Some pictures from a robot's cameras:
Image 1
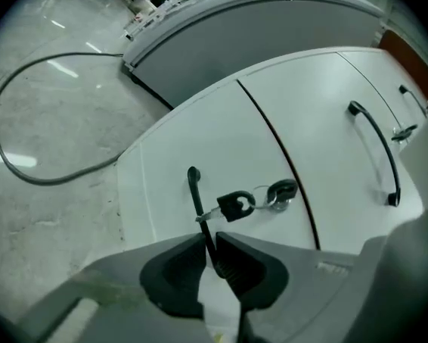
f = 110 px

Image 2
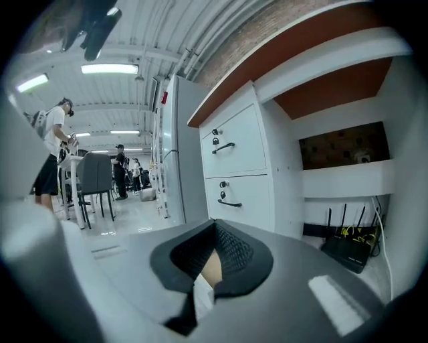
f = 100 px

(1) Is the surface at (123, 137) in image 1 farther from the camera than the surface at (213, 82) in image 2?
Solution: no
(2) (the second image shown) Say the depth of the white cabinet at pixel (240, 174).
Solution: 11.4 inches
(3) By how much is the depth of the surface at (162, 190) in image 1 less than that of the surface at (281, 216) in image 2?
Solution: 3.9 inches
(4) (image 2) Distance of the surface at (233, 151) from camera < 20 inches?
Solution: yes
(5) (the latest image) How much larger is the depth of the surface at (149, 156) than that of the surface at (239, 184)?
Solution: 153.1 inches
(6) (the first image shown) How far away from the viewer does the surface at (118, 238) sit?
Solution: 5.3 inches
